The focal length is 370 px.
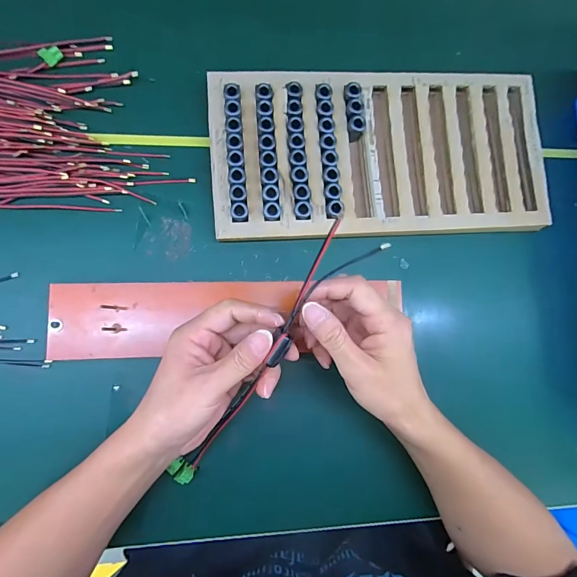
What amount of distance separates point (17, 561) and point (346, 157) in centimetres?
43.7

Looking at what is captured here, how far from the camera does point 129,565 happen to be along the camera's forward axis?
0.340 meters

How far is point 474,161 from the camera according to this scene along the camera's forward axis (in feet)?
1.309

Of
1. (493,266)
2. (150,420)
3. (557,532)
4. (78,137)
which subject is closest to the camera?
(150,420)

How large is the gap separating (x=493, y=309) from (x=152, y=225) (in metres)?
0.377

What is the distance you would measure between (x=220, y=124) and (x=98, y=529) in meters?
0.377

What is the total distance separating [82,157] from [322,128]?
242mm

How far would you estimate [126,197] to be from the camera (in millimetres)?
373

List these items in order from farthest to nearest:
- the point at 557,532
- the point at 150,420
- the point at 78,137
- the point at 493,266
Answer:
the point at 493,266, the point at 78,137, the point at 557,532, the point at 150,420

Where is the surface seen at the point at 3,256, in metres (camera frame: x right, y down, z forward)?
(-0.273, -0.030, 0.353)

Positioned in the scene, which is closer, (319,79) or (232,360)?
(232,360)

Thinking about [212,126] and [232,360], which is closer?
[232,360]

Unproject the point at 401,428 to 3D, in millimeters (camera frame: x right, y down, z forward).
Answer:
(91, 113, 296)

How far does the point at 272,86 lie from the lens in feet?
1.225

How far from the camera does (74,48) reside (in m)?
0.382

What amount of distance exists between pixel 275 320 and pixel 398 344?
0.096m

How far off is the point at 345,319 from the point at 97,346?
232 mm

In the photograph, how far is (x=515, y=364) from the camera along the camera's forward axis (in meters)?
0.405

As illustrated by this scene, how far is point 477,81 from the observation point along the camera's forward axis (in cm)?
40.1

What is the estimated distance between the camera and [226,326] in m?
0.300

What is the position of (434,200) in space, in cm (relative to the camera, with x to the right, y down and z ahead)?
(15.3, -9.3, 38.7)

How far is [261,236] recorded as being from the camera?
367mm
